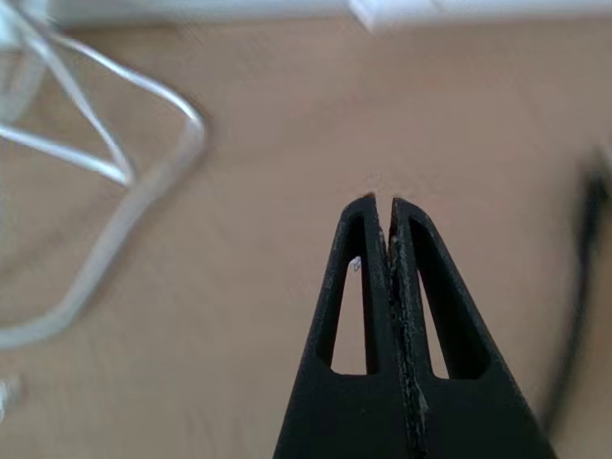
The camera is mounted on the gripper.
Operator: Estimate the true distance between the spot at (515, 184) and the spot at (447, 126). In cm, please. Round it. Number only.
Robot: 3
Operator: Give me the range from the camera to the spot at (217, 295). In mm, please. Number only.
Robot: 171
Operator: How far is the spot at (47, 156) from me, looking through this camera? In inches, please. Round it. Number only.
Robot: 7
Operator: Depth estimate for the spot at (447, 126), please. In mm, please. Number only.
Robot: 194
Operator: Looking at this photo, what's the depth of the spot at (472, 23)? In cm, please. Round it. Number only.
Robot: 21
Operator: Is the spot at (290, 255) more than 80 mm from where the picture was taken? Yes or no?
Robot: Yes
